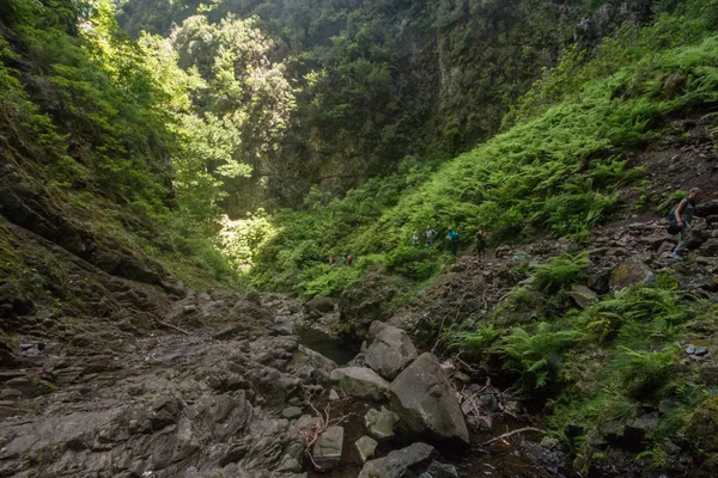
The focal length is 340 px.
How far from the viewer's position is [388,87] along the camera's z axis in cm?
2784

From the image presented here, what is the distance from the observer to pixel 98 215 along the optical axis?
8797 mm

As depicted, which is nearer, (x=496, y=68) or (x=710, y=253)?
(x=710, y=253)

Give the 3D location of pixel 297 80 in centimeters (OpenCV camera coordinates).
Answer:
(-553, -1422, 3052)

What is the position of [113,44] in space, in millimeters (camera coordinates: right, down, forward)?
(-10161, -8035, 14055)

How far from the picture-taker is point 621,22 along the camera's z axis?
15.5m

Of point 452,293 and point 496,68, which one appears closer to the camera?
point 452,293

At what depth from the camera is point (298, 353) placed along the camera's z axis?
8188mm

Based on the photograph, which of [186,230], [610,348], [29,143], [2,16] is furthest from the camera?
[186,230]

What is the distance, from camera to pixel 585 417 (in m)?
4.80

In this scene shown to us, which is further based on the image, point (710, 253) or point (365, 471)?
point (710, 253)

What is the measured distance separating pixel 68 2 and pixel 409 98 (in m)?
21.5

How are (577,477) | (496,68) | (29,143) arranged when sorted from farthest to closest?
(496,68) > (29,143) > (577,477)

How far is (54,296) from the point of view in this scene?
18.7 feet

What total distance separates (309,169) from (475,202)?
18804 mm

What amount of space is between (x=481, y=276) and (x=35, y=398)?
29.5ft

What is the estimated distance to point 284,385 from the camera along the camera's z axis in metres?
6.47

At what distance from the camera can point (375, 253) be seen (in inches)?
621

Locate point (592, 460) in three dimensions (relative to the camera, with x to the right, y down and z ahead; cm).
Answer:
(293, 278, 427)

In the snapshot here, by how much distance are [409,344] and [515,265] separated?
3.61 m

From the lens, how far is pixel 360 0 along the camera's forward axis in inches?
1242

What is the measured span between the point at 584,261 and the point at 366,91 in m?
24.4

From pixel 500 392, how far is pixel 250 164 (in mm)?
27136
